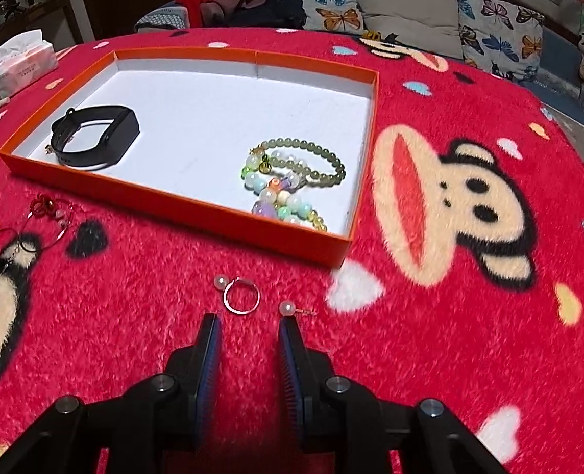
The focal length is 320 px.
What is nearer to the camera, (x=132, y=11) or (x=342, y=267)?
(x=342, y=267)

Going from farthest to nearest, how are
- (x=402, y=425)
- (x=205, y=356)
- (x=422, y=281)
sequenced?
1. (x=422, y=281)
2. (x=205, y=356)
3. (x=402, y=425)

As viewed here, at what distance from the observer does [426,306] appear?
15.5 centimetres

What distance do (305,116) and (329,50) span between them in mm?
166

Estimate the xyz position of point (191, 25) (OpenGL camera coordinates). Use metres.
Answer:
(-0.406, 0.940, -1.098)

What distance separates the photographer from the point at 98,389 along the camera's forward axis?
0.383 ft

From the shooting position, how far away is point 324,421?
0.227 feet

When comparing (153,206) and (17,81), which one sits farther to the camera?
(17,81)

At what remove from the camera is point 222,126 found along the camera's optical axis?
0.766ft

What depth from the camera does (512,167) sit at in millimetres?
224

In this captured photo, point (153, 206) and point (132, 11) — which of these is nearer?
point (153, 206)

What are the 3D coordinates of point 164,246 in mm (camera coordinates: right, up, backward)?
(-73, -6, -171)

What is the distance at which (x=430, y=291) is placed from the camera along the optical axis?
0.527 feet

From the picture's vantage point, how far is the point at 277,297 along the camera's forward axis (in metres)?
0.157

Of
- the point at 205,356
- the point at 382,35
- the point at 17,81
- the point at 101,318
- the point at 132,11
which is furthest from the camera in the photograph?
the point at 132,11

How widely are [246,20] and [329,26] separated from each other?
40.2 cm

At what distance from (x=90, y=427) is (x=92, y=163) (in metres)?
0.201

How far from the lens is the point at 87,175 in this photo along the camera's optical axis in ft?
0.526

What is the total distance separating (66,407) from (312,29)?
1605 millimetres

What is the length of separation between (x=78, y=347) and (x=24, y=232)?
113 millimetres

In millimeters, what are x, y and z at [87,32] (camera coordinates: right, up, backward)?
(-1571, 1693, -1726)

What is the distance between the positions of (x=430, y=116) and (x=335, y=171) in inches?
5.18

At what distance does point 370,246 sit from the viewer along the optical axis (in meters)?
0.177
